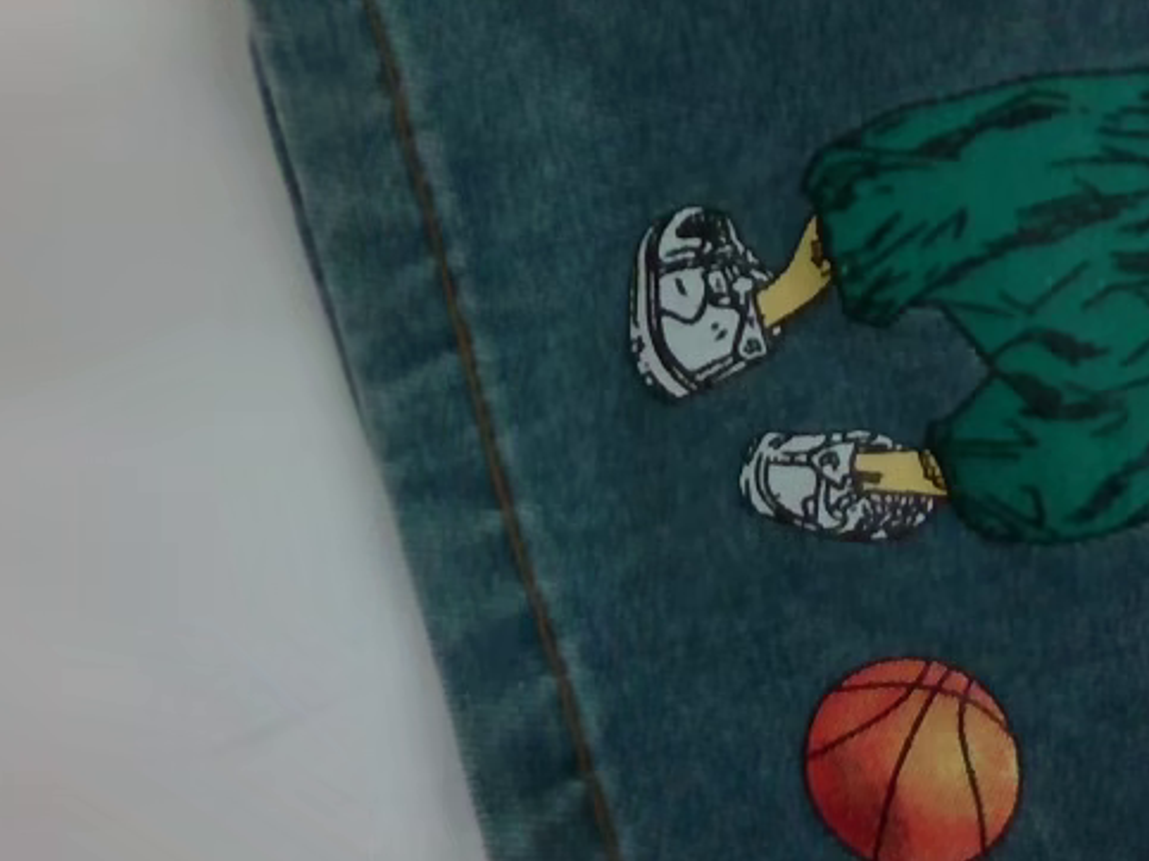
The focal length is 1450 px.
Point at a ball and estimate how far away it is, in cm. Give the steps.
Location: (912, 767)
Edges: (805, 767), (1016, 767)
Size in pixels = 1016 - 805 = 211 px
Real size: about 2.7 cm
Depth = focal length * real size / size in pixels = 1450 * 2.7 / 211 = 18.6 cm
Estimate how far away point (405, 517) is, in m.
0.20
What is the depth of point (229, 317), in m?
0.20
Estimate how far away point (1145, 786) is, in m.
0.19
